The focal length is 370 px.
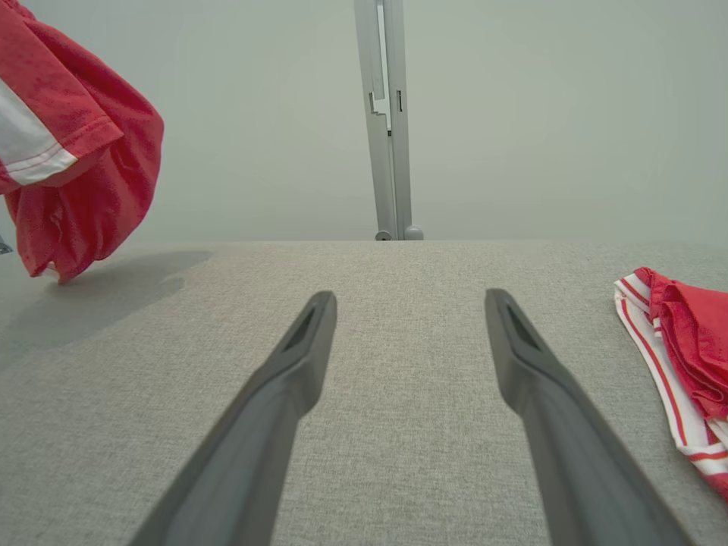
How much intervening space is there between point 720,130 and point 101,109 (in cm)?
89.1

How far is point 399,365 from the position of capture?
26.5cm

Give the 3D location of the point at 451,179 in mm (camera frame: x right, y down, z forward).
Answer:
(173, -184, 725)

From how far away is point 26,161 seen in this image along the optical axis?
28.8 centimetres

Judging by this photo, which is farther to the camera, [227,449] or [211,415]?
[211,415]

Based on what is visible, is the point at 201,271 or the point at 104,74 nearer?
the point at 104,74

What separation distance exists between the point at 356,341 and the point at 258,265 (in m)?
0.183

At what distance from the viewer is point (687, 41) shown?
53.6 cm

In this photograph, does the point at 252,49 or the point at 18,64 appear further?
the point at 252,49

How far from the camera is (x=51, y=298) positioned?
1.341 ft

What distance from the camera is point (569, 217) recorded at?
2.340 ft

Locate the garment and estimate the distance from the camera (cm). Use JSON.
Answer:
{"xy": [64, 152], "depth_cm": 30.1}

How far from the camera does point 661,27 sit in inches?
21.11

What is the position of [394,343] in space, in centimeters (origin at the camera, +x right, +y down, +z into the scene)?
(2.4, 5.4, 28.5)

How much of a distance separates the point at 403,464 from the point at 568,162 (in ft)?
2.169

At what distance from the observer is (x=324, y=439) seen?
8.84 inches

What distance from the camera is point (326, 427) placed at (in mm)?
230

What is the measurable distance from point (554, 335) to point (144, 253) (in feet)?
1.576
